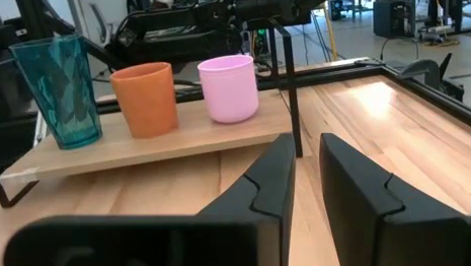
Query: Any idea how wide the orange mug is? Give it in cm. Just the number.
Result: 7.9
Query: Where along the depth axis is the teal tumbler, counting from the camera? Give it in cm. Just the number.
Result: 44.4
